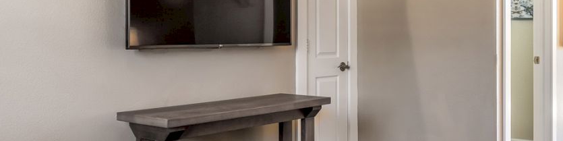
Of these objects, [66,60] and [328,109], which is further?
[328,109]

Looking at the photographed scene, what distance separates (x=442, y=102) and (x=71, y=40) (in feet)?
6.72

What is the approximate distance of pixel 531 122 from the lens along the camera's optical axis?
5.42 metres

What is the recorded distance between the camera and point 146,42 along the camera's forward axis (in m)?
2.84

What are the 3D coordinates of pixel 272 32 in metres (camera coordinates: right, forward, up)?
(-0.04, 3.45, 0.19)

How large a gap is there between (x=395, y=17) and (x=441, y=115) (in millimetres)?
644

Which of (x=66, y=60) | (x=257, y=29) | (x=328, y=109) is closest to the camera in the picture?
(x=66, y=60)

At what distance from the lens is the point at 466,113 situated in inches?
145

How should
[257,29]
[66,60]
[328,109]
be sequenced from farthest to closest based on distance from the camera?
[328,109], [257,29], [66,60]

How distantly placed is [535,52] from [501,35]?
2.85ft

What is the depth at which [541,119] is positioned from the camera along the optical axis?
4.30 metres

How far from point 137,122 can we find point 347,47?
1.67 metres

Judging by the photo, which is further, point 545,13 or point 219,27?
point 545,13

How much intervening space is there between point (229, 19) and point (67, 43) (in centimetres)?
76

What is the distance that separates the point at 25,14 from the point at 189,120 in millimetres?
709

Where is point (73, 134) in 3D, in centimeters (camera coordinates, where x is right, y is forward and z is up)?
(-81, 280, -25)

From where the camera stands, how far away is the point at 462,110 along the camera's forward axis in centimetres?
370

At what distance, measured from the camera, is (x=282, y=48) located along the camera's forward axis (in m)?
3.70

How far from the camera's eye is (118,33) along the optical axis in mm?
2927

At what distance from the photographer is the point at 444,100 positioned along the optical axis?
379 centimetres

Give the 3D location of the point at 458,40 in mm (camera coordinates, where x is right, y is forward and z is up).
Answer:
(1004, 3708, 171)

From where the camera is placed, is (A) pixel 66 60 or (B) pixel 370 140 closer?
(A) pixel 66 60

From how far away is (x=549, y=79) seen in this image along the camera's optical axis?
425cm
